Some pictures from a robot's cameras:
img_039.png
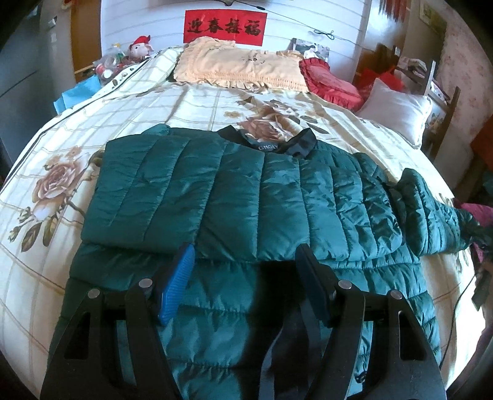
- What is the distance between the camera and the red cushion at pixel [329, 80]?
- About 75.6 cm from the camera.
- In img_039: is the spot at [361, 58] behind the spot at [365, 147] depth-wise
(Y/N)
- Y
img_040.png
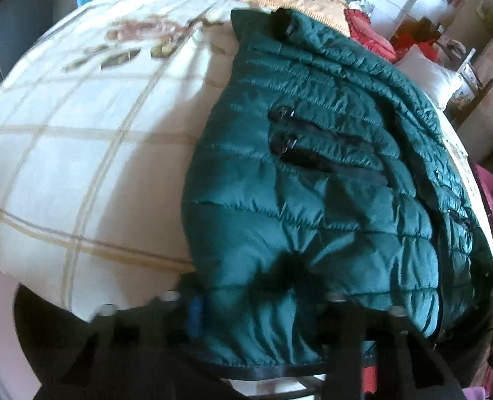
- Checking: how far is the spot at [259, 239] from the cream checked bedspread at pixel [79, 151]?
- Roughly 16.9 cm in a straight line.
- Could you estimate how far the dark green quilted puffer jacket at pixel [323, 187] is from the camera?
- Roughly 14.1 cm.
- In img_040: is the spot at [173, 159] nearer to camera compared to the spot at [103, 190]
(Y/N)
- N
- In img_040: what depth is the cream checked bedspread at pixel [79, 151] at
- Its depth is about 14.3 cm.
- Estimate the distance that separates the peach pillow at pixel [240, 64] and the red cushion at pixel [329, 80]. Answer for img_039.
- Approximately 45.9 cm.
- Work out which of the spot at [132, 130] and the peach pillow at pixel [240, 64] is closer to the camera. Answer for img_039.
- The closer one is the spot at [132, 130].
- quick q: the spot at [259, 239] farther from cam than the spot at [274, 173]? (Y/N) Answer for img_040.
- N
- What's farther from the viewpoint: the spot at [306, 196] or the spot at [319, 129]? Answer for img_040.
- The spot at [319, 129] sits farther back.
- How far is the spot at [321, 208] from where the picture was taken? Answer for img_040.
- It's 13.1 cm away.
